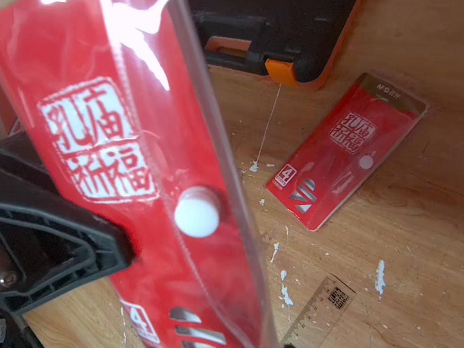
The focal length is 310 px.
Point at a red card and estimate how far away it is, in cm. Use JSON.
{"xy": [374, 116], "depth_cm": 32.2}
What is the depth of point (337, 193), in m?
0.32
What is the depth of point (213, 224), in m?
0.09
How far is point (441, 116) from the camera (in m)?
0.30
